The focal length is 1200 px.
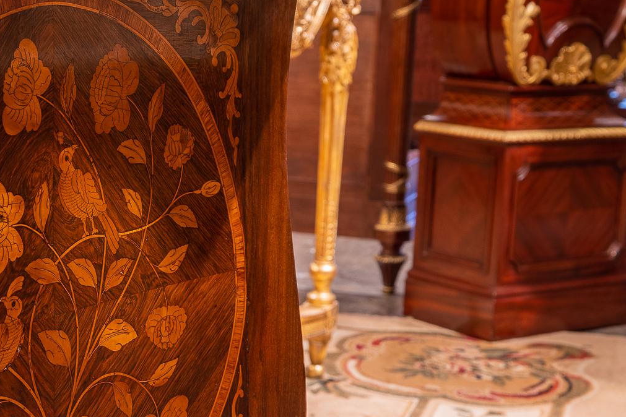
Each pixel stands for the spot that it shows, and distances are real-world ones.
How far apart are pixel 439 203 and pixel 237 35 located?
2724 mm

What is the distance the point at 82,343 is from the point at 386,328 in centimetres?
276

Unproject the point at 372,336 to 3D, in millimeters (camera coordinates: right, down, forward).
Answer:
(171, 370, 3486)

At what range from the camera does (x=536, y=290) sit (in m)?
3.55

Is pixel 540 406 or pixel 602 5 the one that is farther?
pixel 602 5

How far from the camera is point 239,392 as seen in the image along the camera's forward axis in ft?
3.38

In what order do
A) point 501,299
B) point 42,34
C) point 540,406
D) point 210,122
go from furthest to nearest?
point 501,299 > point 540,406 > point 210,122 > point 42,34

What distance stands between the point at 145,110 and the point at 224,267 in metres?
0.17

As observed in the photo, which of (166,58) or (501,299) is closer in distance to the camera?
(166,58)

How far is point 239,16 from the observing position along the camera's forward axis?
3.22 ft

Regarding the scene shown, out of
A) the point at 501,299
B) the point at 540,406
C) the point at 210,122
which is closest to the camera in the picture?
the point at 210,122

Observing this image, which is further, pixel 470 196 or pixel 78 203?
pixel 470 196

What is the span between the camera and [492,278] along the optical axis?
11.5 ft

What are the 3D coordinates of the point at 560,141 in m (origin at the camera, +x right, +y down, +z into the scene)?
(0.69, -0.18, 3.52)

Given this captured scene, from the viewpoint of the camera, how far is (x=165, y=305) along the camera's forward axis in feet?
3.08

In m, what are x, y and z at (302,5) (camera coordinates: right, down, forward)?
(-0.03, -0.45, 2.76)

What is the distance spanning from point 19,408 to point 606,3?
306cm

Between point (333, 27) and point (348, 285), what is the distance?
140cm

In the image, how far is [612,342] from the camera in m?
3.56

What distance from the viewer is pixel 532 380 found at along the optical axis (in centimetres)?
314

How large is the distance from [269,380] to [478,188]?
2529 mm

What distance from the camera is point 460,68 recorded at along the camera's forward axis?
3584 millimetres

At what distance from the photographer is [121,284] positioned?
0.90 meters
